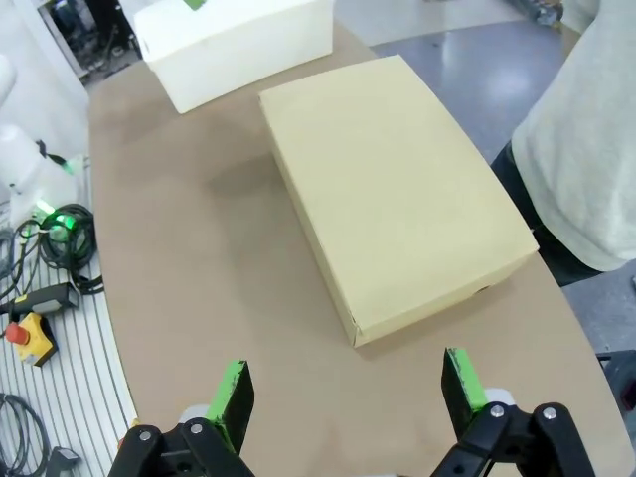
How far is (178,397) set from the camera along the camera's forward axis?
1.366ft

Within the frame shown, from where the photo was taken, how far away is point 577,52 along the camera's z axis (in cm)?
38.7

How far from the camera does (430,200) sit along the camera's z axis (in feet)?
1.198

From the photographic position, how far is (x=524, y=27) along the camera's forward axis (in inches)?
88.30

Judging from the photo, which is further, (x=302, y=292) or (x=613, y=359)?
(x=613, y=359)

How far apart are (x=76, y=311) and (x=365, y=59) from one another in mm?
768

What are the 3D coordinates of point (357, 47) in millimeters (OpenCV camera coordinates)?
(83, -413, 663)

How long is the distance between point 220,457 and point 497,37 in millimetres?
3014

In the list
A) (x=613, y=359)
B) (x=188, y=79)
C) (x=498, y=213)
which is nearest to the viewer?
(x=498, y=213)

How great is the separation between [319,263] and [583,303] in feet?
4.632

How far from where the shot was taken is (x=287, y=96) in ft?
1.443

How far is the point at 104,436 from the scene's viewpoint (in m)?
0.500

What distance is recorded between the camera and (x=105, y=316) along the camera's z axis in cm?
59.5

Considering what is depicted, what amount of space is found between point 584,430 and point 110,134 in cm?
95.8

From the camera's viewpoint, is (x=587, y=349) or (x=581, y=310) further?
(x=581, y=310)

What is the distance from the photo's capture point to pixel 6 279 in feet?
2.048

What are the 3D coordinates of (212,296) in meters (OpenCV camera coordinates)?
(-0.141, 0.066, 0.468)

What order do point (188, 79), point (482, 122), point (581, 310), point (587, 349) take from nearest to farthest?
point (587, 349), point (188, 79), point (581, 310), point (482, 122)

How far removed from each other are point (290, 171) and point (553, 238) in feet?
1.685

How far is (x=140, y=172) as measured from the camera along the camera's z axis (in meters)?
0.570

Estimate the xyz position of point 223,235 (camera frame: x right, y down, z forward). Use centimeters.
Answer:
(-13.4, -1.8, 50.5)

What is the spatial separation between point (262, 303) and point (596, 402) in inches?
19.39

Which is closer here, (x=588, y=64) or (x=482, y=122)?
(x=588, y=64)
